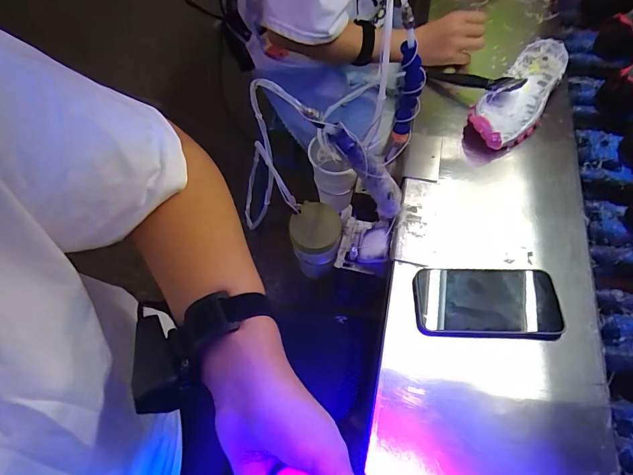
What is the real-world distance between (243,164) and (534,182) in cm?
88.4

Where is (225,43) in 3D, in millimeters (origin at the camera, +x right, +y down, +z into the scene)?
(-205, -436, 885)

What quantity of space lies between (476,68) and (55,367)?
0.741 meters

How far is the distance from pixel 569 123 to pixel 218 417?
26.44 inches

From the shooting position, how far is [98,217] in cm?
27.9

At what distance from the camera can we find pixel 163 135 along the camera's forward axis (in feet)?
1.042

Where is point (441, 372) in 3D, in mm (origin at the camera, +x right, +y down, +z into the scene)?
(178, 193, 559)

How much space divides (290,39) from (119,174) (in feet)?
1.414

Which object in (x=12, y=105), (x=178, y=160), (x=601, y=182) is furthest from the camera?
(x=601, y=182)

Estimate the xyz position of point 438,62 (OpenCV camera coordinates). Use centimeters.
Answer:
(21.3, -30.4, 68.2)

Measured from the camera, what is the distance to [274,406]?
26.0cm

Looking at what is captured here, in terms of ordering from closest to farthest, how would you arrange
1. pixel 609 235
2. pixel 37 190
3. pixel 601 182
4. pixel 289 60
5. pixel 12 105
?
pixel 12 105, pixel 37 190, pixel 609 235, pixel 601 182, pixel 289 60

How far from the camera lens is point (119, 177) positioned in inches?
10.98

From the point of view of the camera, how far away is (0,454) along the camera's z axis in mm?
242

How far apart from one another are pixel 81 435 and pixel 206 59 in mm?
925

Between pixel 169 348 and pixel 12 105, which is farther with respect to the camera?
pixel 169 348

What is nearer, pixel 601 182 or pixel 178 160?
pixel 178 160

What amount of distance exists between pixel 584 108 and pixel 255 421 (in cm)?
77.2

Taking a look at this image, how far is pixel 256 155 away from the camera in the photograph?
714 millimetres

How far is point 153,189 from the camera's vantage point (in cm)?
30.6

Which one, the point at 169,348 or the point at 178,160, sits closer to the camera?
the point at 169,348

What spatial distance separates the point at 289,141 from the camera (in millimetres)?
1078

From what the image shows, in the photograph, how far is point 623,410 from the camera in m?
0.444
